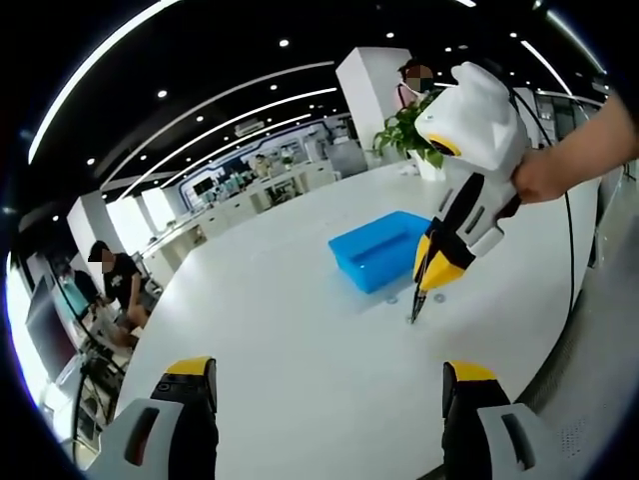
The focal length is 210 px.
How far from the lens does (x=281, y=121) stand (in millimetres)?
4577

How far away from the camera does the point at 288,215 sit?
84.9 centimetres

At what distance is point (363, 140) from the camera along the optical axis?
323.9 centimetres

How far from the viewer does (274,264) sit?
0.506 meters

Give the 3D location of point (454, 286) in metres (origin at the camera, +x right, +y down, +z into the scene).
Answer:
(0.177, 0.038, 0.265)

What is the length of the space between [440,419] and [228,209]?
9.190ft

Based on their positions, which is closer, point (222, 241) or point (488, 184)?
point (488, 184)

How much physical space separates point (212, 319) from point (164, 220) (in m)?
5.394

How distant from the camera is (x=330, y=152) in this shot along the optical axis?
7.900 ft

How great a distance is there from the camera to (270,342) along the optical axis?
290 millimetres

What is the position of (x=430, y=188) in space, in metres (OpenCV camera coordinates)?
(0.333, -0.240, 0.626)

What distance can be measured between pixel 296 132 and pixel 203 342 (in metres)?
5.729

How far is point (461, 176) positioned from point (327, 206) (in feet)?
2.085

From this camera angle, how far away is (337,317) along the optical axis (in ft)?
0.968

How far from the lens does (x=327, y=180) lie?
8.594 feet

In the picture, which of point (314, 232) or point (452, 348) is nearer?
point (452, 348)

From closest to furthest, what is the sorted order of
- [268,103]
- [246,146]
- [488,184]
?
[488,184] < [268,103] < [246,146]
